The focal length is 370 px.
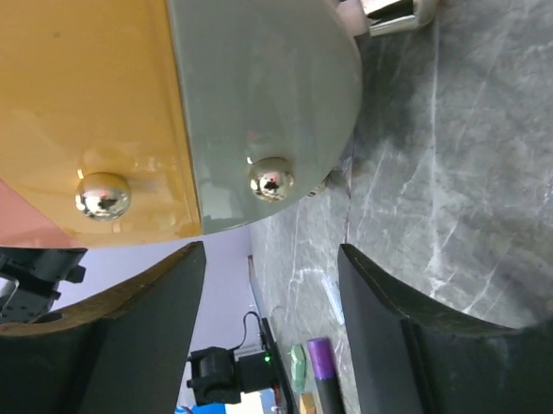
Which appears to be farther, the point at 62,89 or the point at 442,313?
the point at 62,89

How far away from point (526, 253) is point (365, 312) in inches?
2.22

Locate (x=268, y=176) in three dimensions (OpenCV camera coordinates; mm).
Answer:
(-4, -15, 177)

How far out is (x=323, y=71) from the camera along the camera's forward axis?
130 mm

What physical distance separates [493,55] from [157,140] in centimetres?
12.1

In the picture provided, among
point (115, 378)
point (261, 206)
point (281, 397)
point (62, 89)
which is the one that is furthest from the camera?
point (281, 397)

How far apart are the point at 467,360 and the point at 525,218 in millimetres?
81

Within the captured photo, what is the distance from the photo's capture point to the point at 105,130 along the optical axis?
0.136 metres

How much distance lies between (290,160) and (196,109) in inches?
2.41

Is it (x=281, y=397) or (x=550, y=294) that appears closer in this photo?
(x=550, y=294)

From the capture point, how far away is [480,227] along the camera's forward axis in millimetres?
127

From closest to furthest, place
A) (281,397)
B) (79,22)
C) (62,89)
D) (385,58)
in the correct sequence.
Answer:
(79,22) → (62,89) → (385,58) → (281,397)

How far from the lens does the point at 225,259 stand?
903mm

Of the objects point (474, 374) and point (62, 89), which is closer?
point (474, 374)

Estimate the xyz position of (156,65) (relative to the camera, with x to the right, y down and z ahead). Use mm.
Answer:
(-36, -43, 111)

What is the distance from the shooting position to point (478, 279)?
133mm

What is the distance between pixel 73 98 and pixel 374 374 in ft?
0.390

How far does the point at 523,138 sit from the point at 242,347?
27.26 inches

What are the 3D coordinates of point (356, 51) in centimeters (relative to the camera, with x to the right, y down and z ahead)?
(2.8, -5.5, 12.9)

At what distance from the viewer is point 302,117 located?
15.1 centimetres

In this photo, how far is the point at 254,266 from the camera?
0.848 m

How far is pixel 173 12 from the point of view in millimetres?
95

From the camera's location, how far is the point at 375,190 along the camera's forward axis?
0.668 ft
